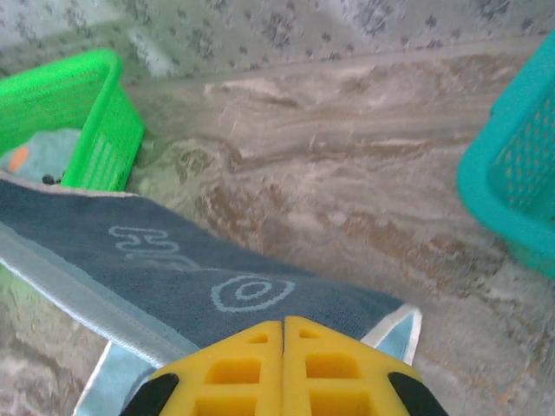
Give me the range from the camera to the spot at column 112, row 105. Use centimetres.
approx. 38.2 cm
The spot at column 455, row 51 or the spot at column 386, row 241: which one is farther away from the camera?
the spot at column 455, row 51
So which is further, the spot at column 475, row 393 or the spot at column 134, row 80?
the spot at column 134, row 80
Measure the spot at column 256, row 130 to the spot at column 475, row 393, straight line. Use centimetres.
approx. 31.5 cm
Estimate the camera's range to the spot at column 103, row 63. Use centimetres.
approx. 40.9 cm
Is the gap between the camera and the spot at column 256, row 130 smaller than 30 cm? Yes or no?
no
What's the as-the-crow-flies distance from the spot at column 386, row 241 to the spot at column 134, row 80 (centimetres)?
approx. 49.1 cm
